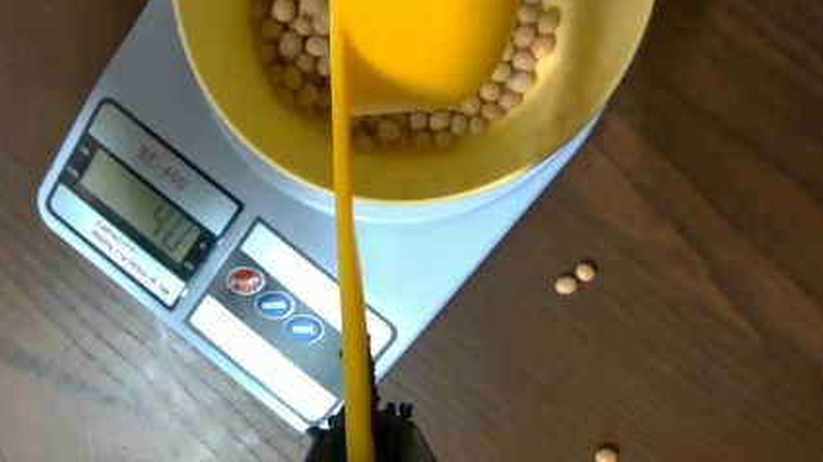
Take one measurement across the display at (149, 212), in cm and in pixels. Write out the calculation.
Physical size: about 5.0 cm
Edges: (90, 164), (189, 246)
Size in the image = sqrt((189 - 90)^2 + (246 - 164)^2) = 129 px
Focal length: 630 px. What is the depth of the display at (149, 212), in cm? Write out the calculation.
Depth = focal length * physical size / size in the image = 630 * 5.0 / 129 = 24.4 cm
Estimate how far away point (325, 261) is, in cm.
23.1
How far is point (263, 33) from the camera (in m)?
0.19
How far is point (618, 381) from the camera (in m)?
0.24
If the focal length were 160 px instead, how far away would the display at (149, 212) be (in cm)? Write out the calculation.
Depth = focal length * physical size / size in the image = 160 * 5.0 / 129 = 6.2 cm
